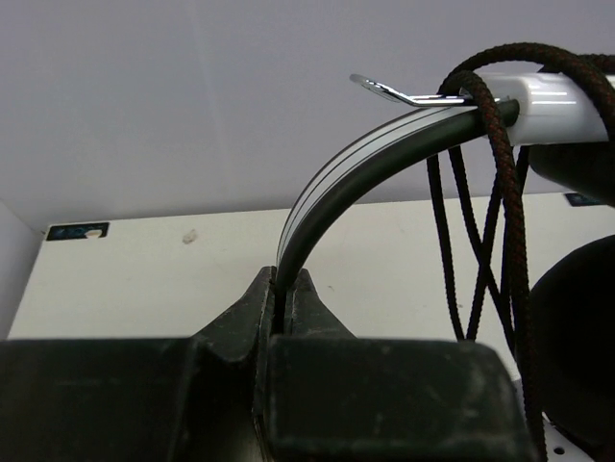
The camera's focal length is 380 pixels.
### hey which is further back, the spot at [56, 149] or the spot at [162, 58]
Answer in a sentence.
The spot at [56, 149] is further away.

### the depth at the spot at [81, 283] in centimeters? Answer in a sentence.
The camera is 62.7 cm from the spot at [81, 283].

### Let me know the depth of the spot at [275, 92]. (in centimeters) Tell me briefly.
Maybe 51.6 cm.

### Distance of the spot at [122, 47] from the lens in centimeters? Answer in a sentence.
It's about 44.9 cm away.

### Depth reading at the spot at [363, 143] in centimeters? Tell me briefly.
About 10.6 cm from the camera.

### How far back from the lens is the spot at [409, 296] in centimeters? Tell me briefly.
60.4 cm or so.

